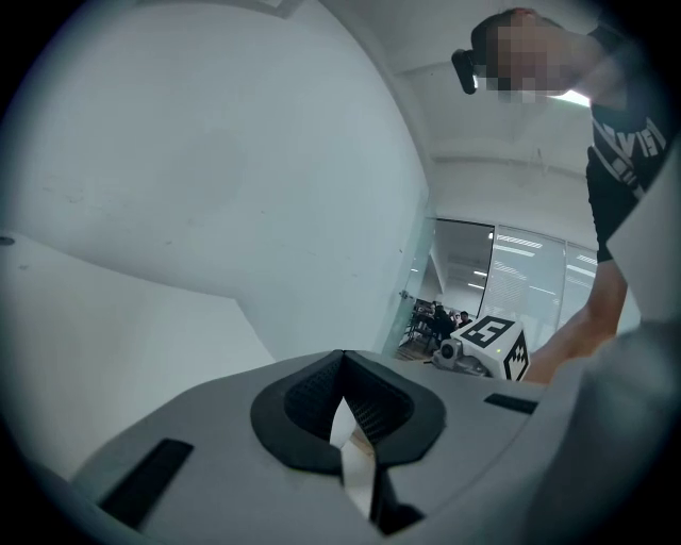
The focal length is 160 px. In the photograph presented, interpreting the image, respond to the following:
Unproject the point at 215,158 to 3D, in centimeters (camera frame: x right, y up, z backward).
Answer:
(-36.8, 33.6, -34.0)

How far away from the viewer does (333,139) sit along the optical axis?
62.9cm

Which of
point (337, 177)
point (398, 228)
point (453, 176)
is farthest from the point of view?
point (453, 176)

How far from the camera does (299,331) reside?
0.748m

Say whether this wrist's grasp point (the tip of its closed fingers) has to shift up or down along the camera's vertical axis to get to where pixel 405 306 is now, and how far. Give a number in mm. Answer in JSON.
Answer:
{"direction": "down", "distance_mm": 306}

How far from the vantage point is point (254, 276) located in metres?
0.534

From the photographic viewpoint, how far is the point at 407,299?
5.029 feet

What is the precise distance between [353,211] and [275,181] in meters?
0.460

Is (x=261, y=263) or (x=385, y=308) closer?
(x=261, y=263)

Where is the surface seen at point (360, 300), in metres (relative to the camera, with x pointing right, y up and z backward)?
(0.134, -0.198, -1.100)

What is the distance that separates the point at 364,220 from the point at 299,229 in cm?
45.8

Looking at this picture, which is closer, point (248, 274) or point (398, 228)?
point (248, 274)

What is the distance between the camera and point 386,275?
1.329 meters

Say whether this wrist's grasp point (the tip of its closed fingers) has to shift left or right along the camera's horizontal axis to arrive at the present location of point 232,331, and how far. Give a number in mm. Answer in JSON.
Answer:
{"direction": "left", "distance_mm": 238}

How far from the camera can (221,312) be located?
1.125ft

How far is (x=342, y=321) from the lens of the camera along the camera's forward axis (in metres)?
0.995

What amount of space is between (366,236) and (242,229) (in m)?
0.718

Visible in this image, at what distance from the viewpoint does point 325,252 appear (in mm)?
763

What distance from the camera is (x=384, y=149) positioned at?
0.934 m

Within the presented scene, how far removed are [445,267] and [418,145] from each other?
3.532m

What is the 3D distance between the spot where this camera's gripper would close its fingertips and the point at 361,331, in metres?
1.189

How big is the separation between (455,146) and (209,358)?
3.346 m

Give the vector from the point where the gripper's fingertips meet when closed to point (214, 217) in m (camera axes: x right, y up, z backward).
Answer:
(-0.384, 0.216, -0.283)

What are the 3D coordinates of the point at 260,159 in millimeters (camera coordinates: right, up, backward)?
(-270, 380, -440)

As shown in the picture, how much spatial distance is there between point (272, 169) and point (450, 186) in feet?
8.901

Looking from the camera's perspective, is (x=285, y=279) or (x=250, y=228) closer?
(x=250, y=228)

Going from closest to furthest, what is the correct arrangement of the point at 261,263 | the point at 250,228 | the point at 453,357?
the point at 453,357 → the point at 250,228 → the point at 261,263
